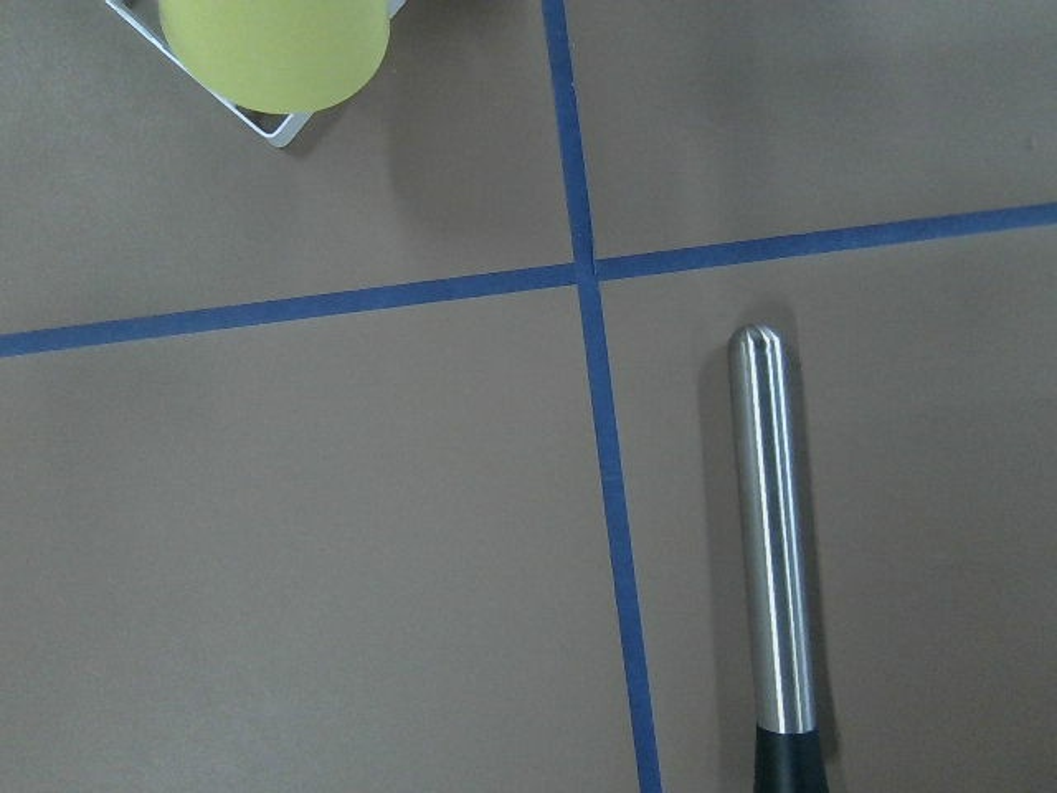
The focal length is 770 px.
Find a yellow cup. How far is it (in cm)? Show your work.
Location: (273, 56)
Opposite edges: (179, 56), (382, 56)
Size in pixels = 382 - 179 = 203 px
Physical size ≈ 6.4 cm
Depth = focal length × physical size / size in pixels = 770 × 6.4 / 203 = 24.3 cm
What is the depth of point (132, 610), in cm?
34.8
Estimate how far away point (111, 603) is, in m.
0.35
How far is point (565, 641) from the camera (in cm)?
34.8
